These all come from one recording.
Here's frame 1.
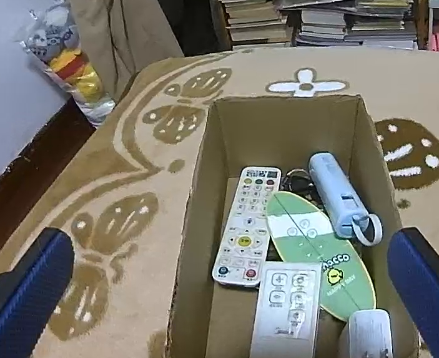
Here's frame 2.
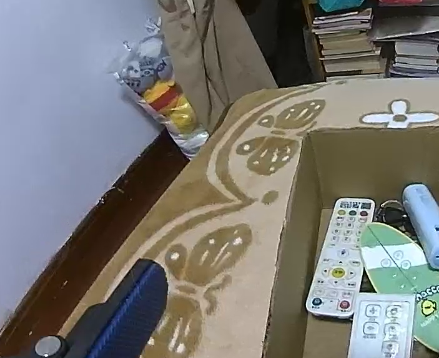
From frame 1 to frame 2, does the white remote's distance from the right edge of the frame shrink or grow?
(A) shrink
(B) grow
(A) shrink

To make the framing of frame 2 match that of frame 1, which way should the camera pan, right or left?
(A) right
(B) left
(A) right

